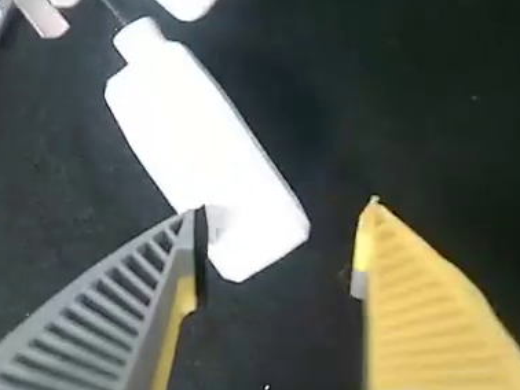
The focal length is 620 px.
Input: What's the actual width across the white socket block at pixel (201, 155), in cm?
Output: 2.3 cm
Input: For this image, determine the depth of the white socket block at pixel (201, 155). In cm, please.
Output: Maybe 12.2 cm.
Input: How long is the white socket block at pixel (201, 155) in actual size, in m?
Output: Roughly 0.056 m at its longest.
